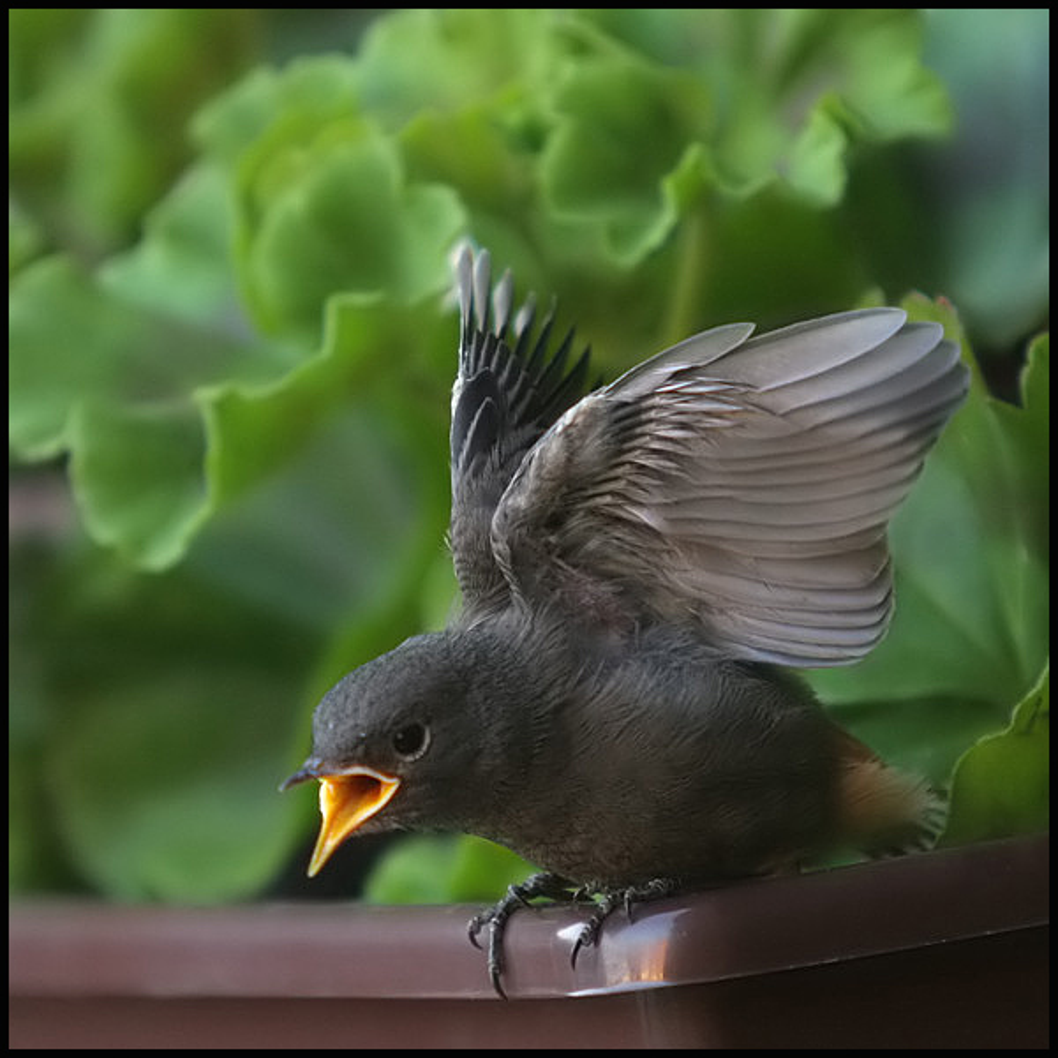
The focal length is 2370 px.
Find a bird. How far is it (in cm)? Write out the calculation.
Pixel: (648, 607)
Opposite edges: (473, 940), (849, 311)
Apparent size = sqrt((849 - 473)^2 + (940 - 311)^2) = 733 px
Actual size: about 10.8 cm
Distance = focal length * actual size / apparent size = 2370 * 10.8 / 733 = 34.9 cm
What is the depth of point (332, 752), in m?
0.325
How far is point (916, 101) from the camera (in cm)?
48.5
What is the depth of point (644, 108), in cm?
48.2
